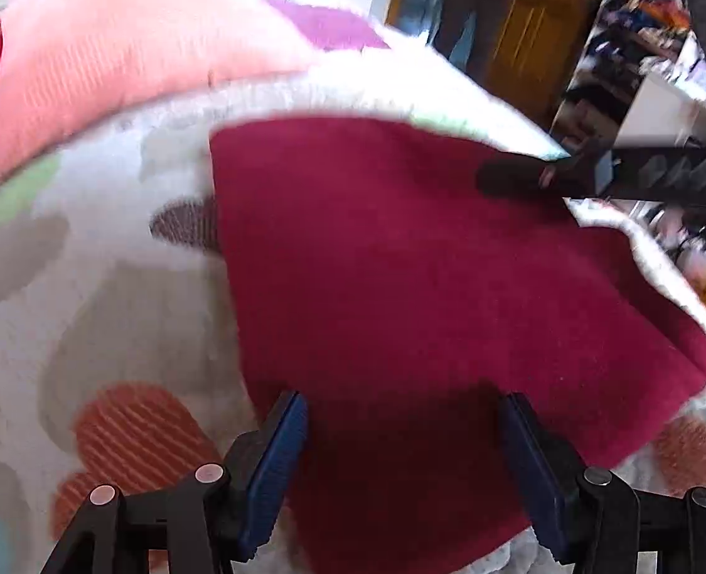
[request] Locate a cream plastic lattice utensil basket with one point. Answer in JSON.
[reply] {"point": null}
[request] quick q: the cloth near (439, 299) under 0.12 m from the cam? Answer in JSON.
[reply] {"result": false}
